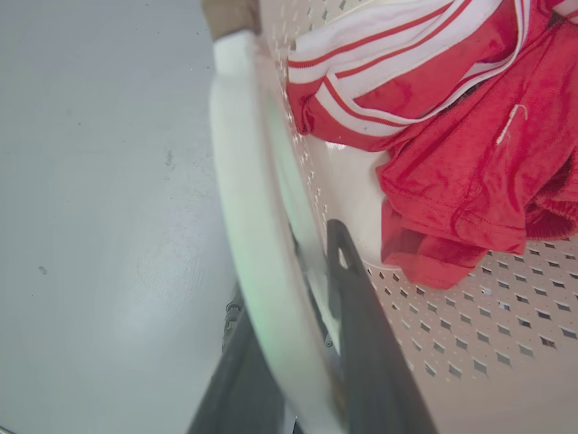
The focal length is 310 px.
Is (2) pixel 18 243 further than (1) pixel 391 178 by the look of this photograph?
Yes

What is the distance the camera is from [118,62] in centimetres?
40.1

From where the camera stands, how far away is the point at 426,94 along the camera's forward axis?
0.678ft

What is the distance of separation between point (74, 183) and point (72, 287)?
0.16m

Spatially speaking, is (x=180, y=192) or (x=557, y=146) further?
(x=180, y=192)

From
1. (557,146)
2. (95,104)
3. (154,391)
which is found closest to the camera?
(557,146)

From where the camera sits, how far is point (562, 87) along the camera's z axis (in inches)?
7.41

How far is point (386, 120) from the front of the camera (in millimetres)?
213

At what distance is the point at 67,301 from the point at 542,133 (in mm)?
612

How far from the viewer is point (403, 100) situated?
20.9 cm

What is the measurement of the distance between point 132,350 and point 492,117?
1.865 feet

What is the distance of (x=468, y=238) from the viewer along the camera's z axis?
21.2 centimetres

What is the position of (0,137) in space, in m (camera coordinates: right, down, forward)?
(-0.375, -0.103, 0.418)

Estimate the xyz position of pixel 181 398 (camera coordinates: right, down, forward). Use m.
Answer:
(-0.169, 0.289, 0.504)

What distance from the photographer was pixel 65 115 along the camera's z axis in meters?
0.41

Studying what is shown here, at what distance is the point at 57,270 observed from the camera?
1.545 ft

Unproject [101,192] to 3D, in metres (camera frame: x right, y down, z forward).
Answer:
(-0.257, -0.034, 0.444)

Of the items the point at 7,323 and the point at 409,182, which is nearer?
the point at 409,182

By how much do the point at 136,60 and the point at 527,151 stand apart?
0.44 metres

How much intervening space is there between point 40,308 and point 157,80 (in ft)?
1.24

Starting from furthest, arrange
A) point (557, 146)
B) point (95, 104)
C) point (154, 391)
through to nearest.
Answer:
point (154, 391) → point (95, 104) → point (557, 146)

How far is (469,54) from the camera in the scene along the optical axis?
0.20 meters

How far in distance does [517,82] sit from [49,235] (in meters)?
0.58
